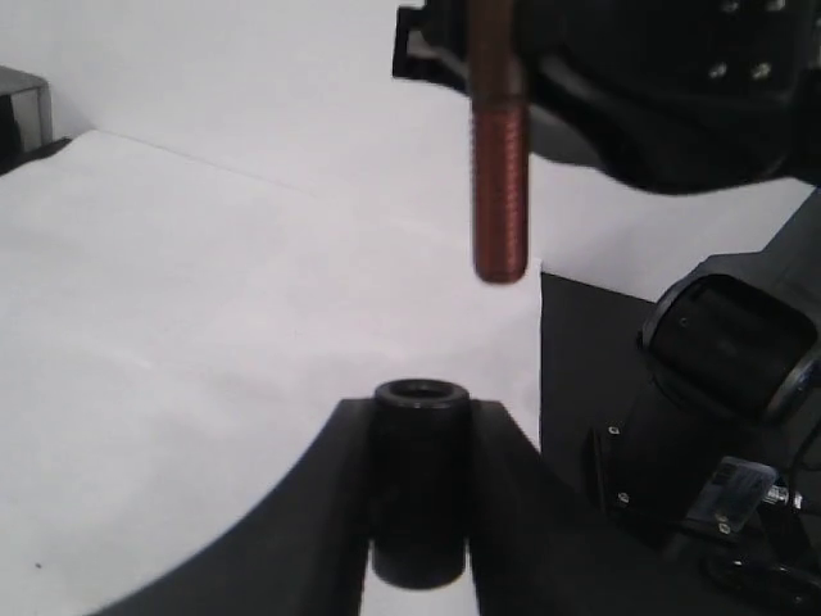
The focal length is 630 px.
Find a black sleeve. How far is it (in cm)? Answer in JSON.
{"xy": [420, 515], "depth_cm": 10.7}
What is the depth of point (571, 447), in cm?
48.6
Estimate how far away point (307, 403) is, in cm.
46.6
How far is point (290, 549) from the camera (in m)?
0.070
